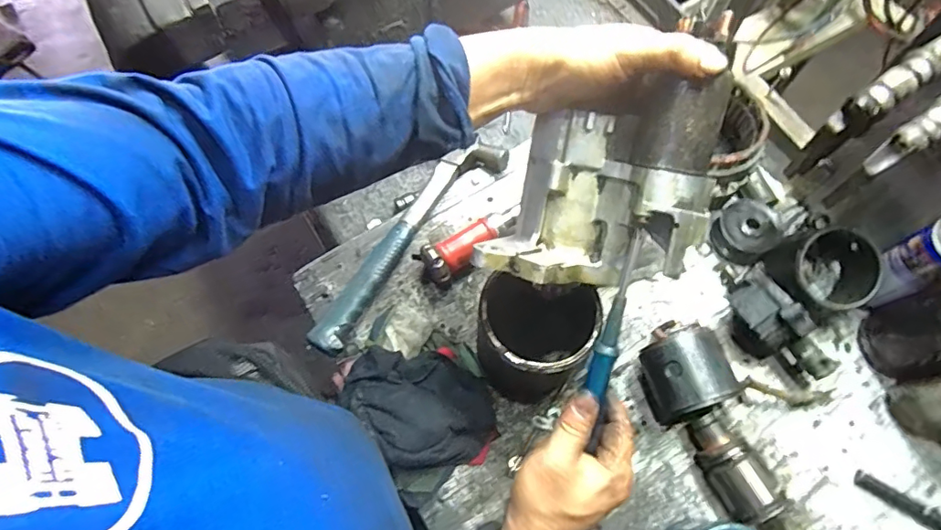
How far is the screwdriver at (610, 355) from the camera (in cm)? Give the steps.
Edge pixels: (635, 230), (589, 454)
Real size parallel to the image plane ≈ 17.4 cm
Size in the image = √((635 - 589)² + (454 - 230)²) = 229 px
Focal length ≈ 520 px
Depth = focal length · real size / size in the image = 520 · 17.4 / 229 = 39.5 cm
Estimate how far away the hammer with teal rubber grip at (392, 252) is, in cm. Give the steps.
Edge pixels: (490, 146), (310, 344)
Real size parallel to the image plane ≈ 32.0 cm
Size in the image = √((490 - 310)² + (344 - 146)²) = 268 px
Depth = focal length · real size / size in the image = 520 · 32.0 / 268 = 62.1 cm
